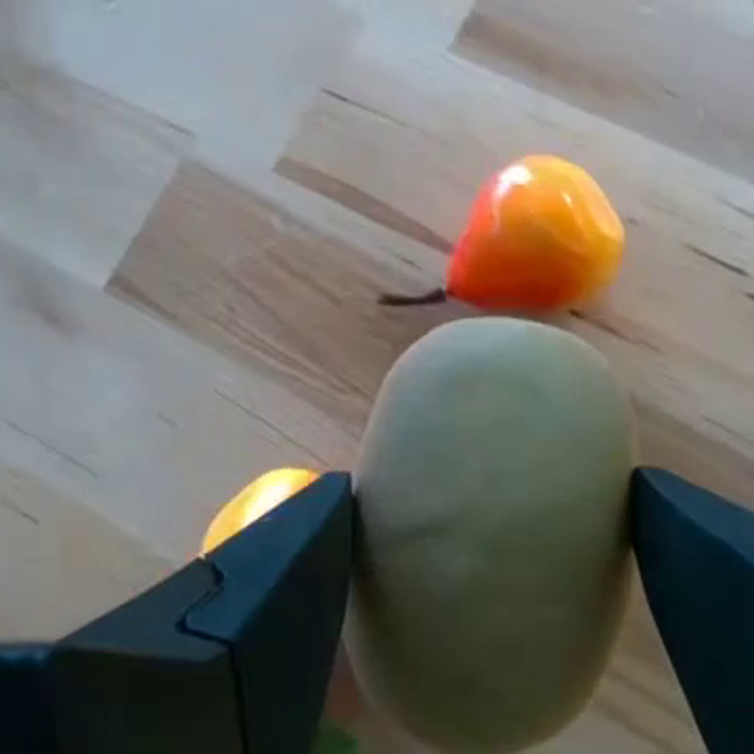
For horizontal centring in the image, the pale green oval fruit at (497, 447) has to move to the left.
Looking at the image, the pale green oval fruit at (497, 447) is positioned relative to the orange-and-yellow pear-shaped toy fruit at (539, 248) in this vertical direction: down.
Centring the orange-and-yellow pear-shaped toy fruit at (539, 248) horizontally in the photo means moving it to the left.
